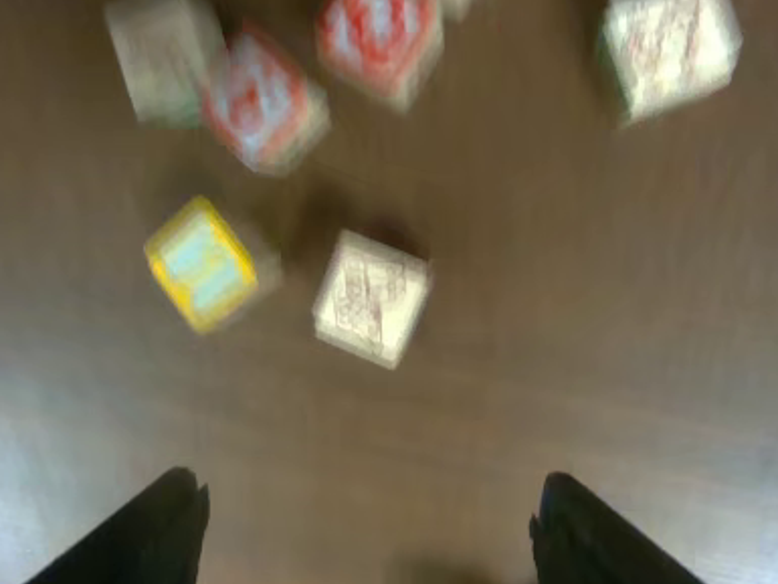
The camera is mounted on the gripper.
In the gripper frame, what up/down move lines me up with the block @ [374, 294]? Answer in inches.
1.0 inches down.
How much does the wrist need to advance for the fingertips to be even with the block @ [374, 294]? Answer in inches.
About 4.5 inches.
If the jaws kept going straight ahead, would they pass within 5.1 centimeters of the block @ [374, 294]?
Yes.
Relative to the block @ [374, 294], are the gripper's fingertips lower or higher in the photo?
Lower.
